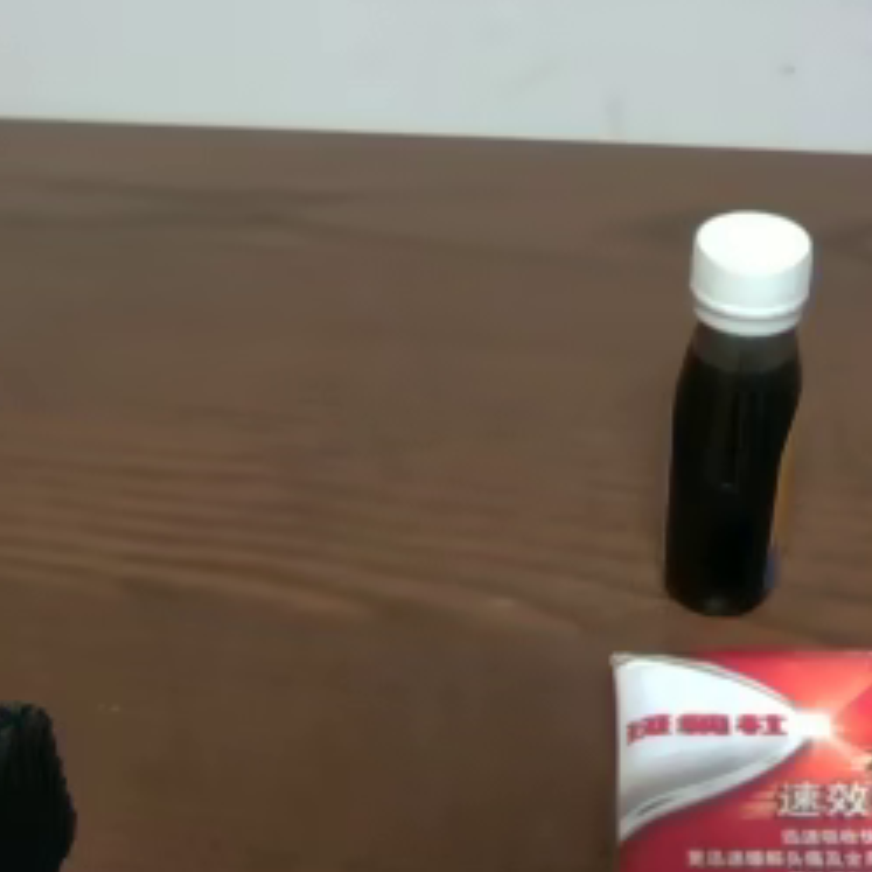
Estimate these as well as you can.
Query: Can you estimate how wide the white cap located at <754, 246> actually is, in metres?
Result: 0.029 m
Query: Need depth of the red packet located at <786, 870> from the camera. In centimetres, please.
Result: 22.4 cm
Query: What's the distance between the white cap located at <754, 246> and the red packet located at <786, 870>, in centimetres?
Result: 14.1 cm
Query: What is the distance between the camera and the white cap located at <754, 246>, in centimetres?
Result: 28.1 cm
